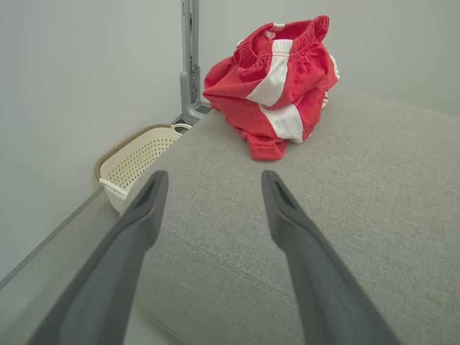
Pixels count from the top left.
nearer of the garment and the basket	The garment
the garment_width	155 mm
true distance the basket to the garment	545 mm
